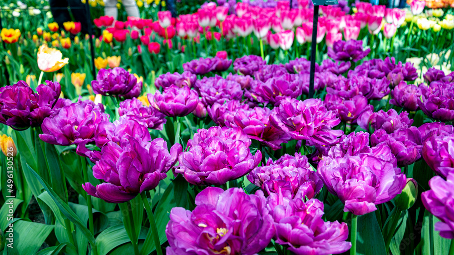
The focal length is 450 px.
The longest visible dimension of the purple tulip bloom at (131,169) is 0.12 m.
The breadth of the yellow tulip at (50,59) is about 0.06 m.
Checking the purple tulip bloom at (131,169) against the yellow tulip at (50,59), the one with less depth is the purple tulip bloom.
